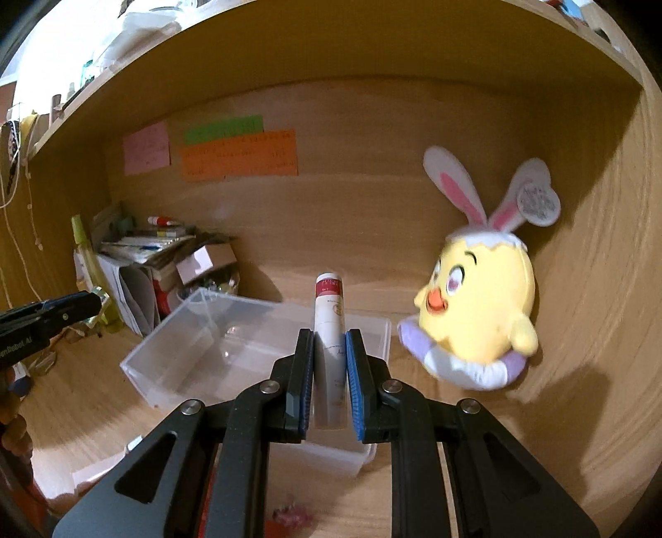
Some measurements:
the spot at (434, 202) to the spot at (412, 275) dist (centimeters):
11.4
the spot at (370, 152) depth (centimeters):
29.8
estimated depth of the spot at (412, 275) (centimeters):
36.6
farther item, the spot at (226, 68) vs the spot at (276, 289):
spot at (276, 289)
